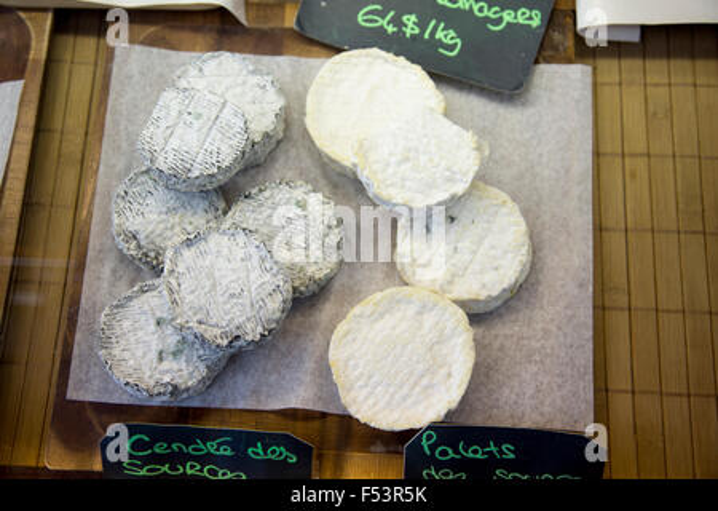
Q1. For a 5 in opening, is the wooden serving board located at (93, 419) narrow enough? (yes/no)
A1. no

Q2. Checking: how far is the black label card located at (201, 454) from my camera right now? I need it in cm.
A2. 55.1 cm

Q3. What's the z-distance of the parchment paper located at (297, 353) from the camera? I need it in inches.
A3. 23.4 in

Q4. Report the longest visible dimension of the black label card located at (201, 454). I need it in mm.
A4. 109 mm

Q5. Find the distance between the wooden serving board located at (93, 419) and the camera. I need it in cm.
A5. 58.9 cm

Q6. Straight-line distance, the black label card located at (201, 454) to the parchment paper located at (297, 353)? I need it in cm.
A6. 8.0 cm

